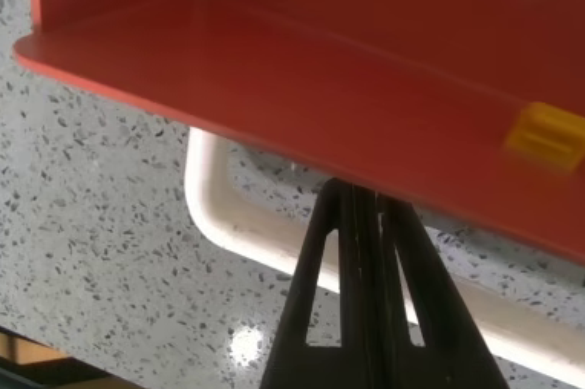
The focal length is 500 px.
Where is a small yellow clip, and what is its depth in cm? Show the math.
Location: (544, 137)
Endpoints: (544, 161), (563, 111)
Size in pixels = √((563 - 544)² + (161 - 111)²) = 53 px
Actual size ≈ 1.1 cm
Distance = focal length · actual size / size in pixels = 500 · 1.1 / 53 = 10.4 cm
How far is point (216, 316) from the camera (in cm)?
19.8
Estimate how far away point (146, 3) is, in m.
0.115
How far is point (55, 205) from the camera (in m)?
0.191
